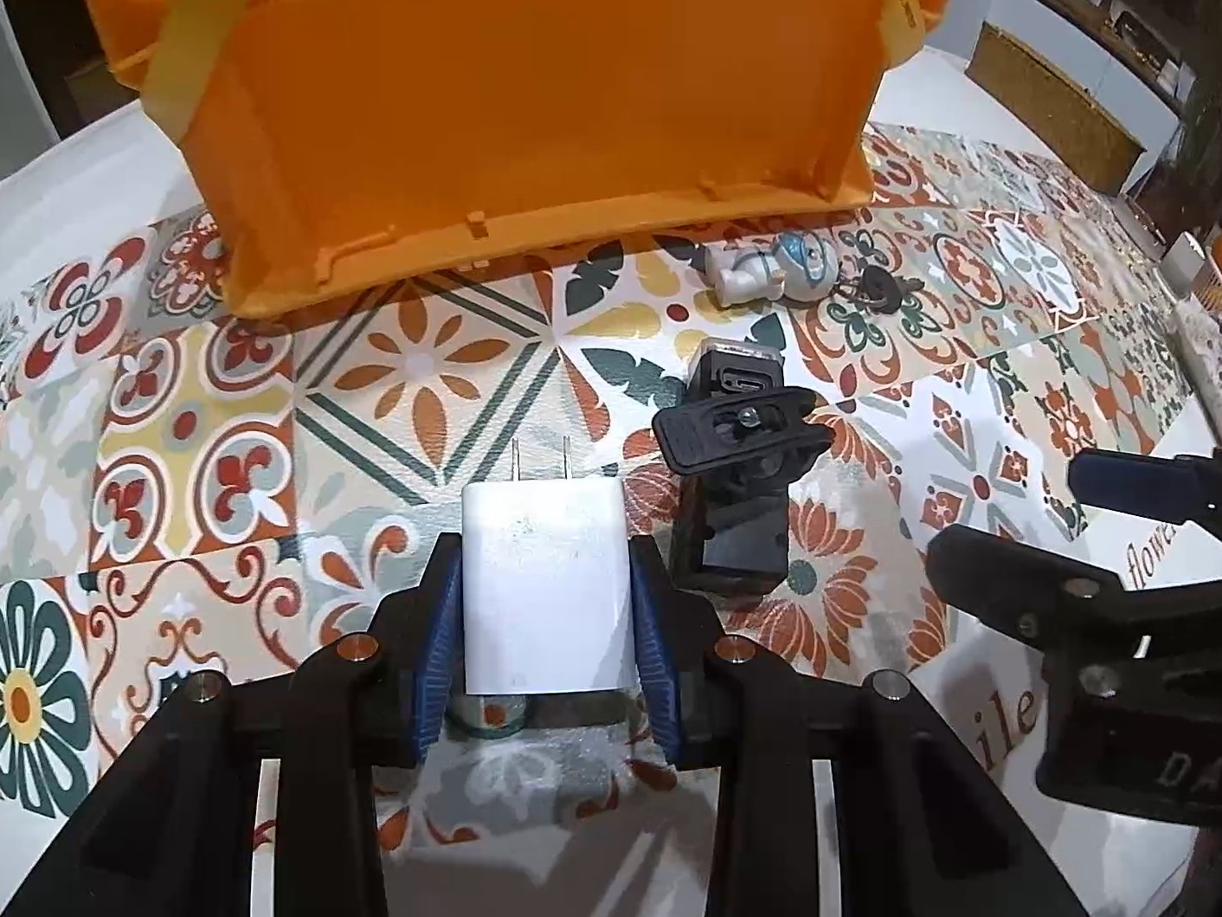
Input: Can you estimate how wide the white block at (549,610) actually is? A rough figure will do.
Output: Best guess: 3 cm.
Input: How far from the white block at (549,610) is the deep orange plastic bin at (630,51)? A rough figure will do.
Output: approx 15 cm
Input: If I'm looking through this camera, how far away is the deep orange plastic bin at (630,51)? A rough figure will do.
Output: 13 cm from the camera.
